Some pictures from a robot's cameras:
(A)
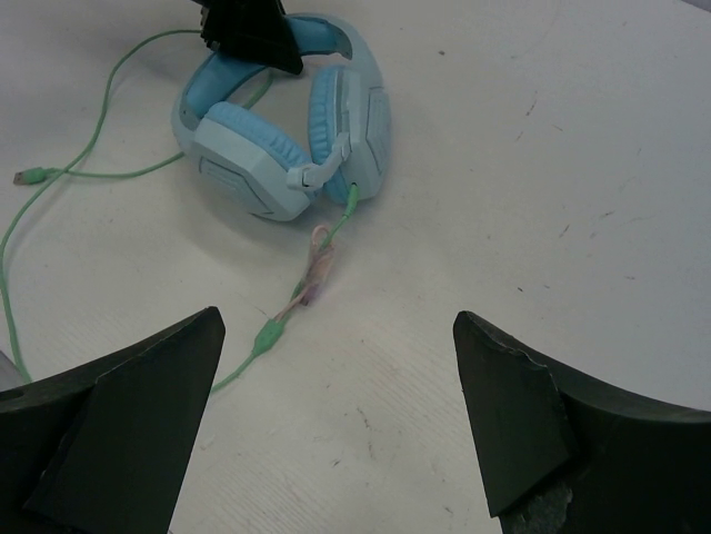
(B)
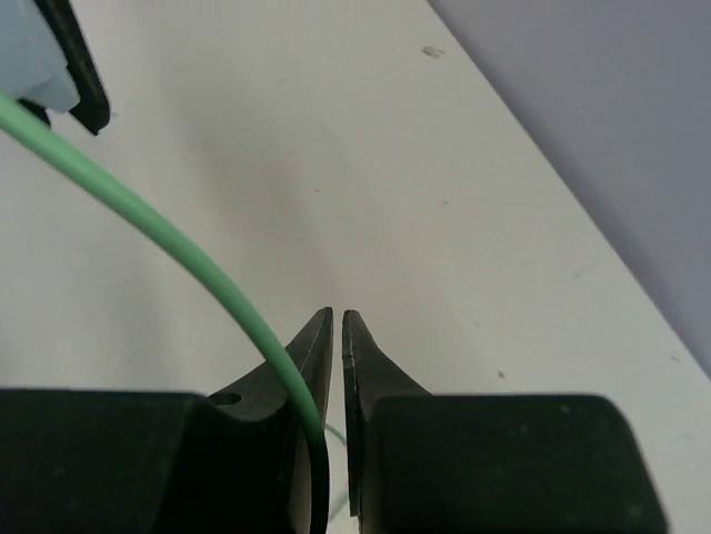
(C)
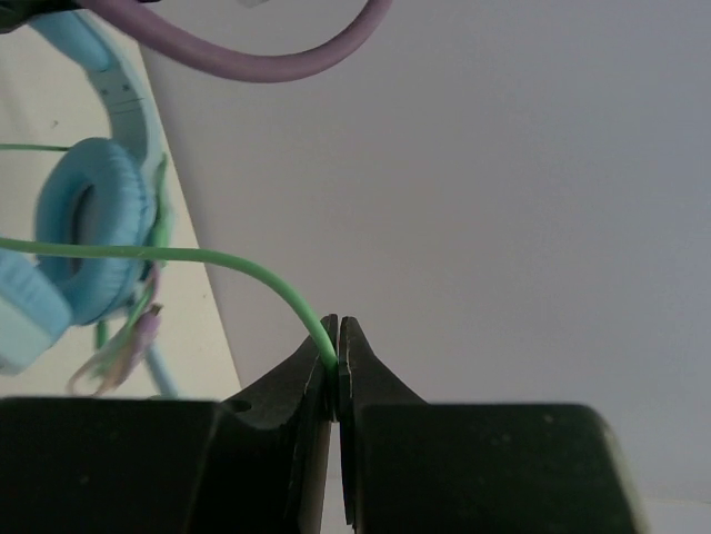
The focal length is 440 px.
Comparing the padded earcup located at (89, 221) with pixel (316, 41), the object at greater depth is pixel (316, 41).
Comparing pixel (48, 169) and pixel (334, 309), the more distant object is pixel (334, 309).
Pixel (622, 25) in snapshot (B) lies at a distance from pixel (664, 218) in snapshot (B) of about 205 millimetres.
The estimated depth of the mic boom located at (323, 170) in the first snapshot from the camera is 298 millimetres.
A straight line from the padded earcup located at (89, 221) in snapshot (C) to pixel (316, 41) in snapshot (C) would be 383 millimetres long.
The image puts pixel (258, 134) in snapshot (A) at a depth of 305 millimetres.
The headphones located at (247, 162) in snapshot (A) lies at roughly 300 millimetres from the camera.
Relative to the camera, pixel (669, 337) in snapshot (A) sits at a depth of 333 millimetres.
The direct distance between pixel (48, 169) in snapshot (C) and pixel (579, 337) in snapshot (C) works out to 670 millimetres.
